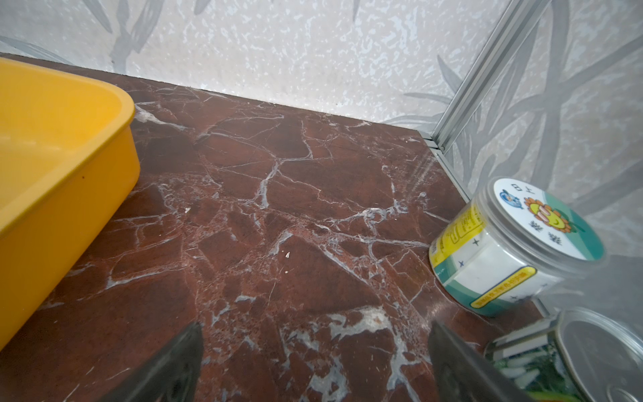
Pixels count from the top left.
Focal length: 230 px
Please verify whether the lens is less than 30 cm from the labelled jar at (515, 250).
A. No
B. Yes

B

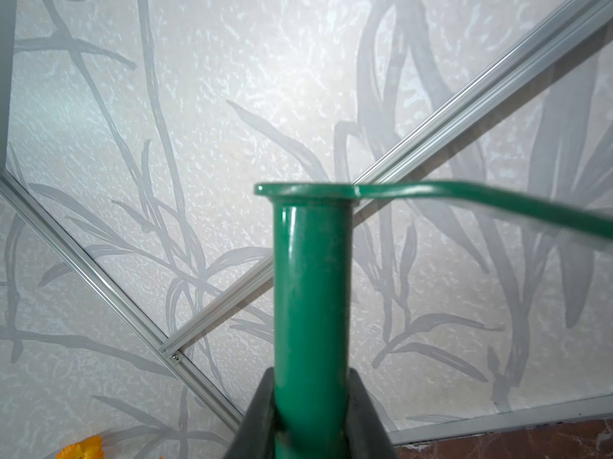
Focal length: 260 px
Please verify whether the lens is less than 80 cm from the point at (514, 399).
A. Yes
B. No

A

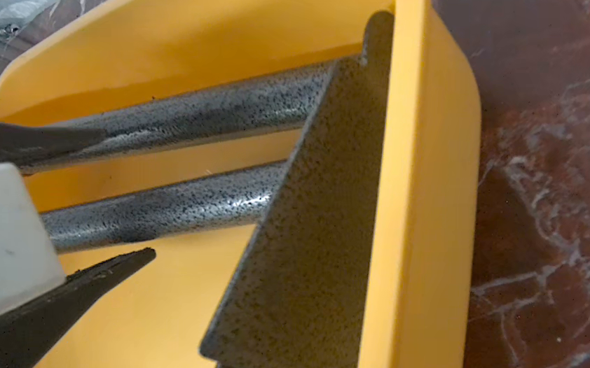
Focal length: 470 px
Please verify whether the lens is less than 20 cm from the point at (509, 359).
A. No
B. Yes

B

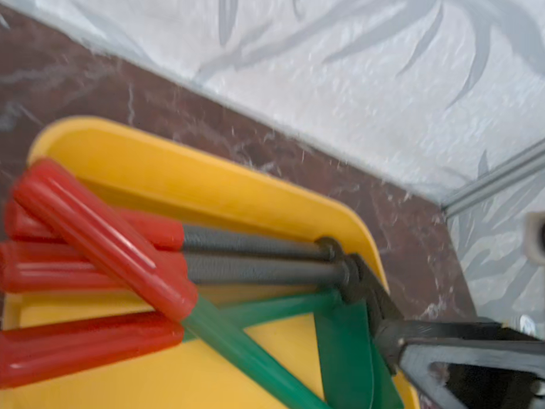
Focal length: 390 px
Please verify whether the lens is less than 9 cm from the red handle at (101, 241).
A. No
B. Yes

A

